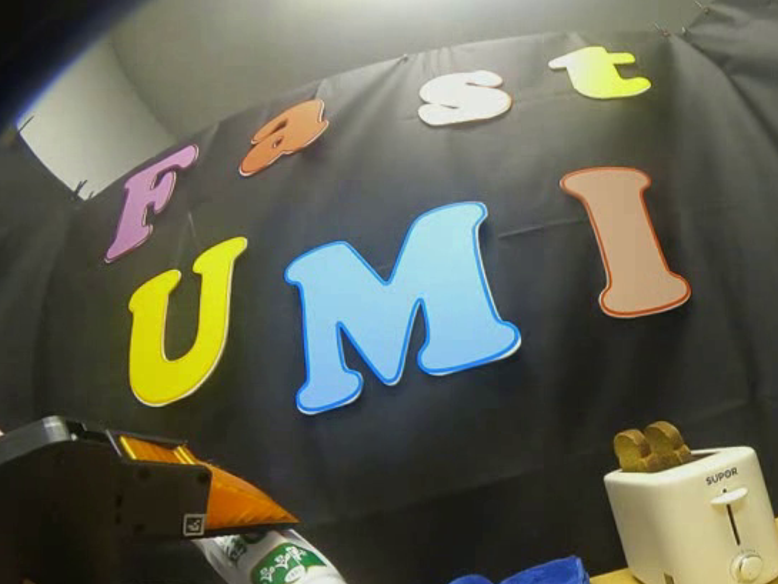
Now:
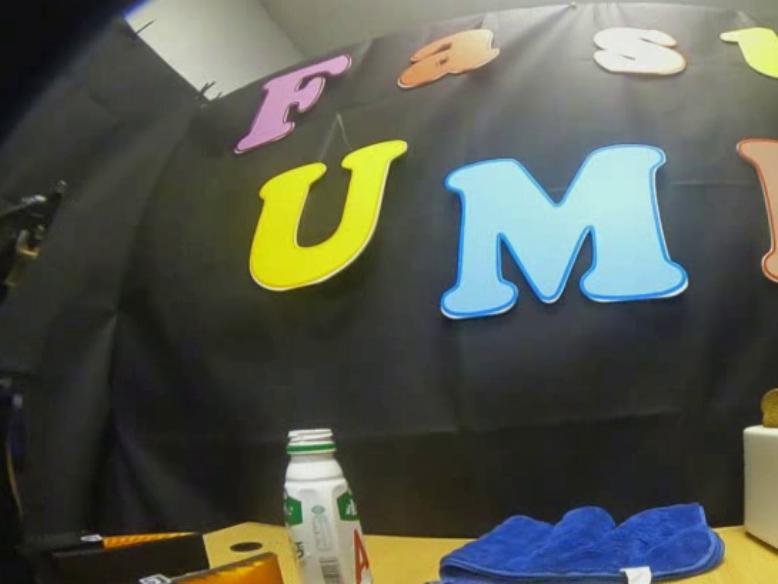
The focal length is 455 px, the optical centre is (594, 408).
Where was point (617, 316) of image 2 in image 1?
[460, 384]
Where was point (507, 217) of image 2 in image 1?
[342, 304]
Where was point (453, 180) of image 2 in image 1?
[291, 272]
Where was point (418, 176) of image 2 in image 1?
[264, 270]
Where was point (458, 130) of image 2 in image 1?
[296, 215]
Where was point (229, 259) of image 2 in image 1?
[113, 378]
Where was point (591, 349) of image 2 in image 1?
[441, 422]
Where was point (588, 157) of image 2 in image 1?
[413, 226]
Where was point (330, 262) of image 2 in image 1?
[195, 372]
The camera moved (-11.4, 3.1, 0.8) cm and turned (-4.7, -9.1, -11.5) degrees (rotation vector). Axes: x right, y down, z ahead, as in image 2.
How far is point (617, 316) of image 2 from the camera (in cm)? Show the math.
Match in image 1: (460, 384)
Lens distortion: too large to triangulate
Estimated depth ≈ 67.5 cm
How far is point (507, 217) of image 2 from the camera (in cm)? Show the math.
Match in image 1: (342, 304)
Lens distortion: too large to triangulate
Estimated depth ≈ 68.2 cm
